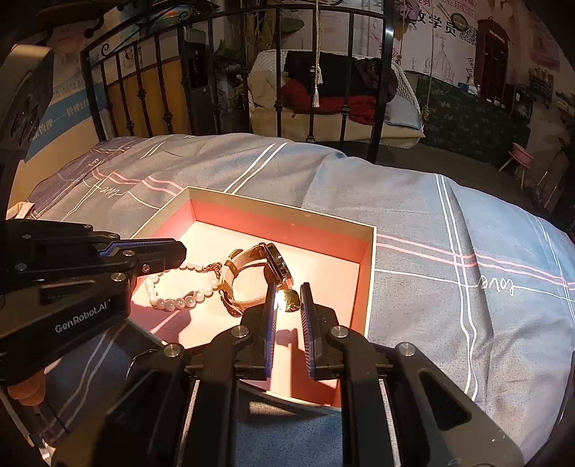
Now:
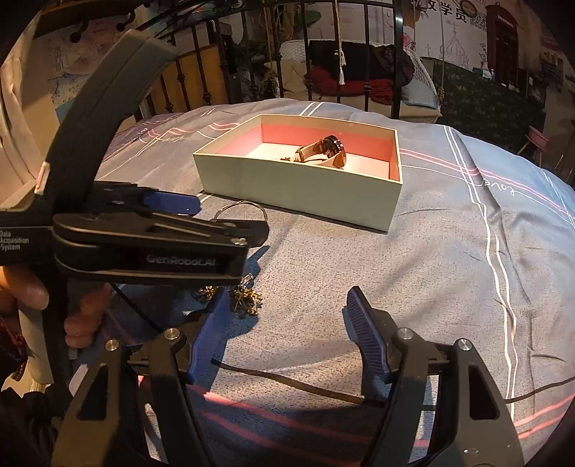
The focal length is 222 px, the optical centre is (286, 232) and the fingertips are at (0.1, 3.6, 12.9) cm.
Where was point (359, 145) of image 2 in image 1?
[319, 239]
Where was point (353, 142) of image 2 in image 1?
[311, 236]
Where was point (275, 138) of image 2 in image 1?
[210, 218]
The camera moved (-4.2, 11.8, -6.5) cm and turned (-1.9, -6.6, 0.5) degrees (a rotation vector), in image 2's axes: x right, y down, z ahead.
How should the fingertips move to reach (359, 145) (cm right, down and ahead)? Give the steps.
In image 1: (319, 239)
Lens distortion: too large to triangulate
Depth by eye ≈ 27.1 cm
Right of the camera ≈ 9.8 cm
Down from the camera ≈ -11.8 cm
Offset = (right, down, depth) - fingertips = (9.8, -11.8, 27.1) - (0.1, 3.6, 12.9) = (9.7, -15.4, 14.2) cm
Between the fingers? no
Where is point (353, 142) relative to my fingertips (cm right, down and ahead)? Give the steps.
In image 1: (311, 236)
Lens distortion: too large to triangulate
Depth by eye ≈ 27.2 cm
Right of the camera ≈ 9.0 cm
Down from the camera ≈ -12.1 cm
Offset = (right, down, depth) - fingertips = (9.0, -12.1, 27.2) - (0.1, 3.6, 12.9) = (8.9, -15.7, 14.3) cm
Between the fingers? no
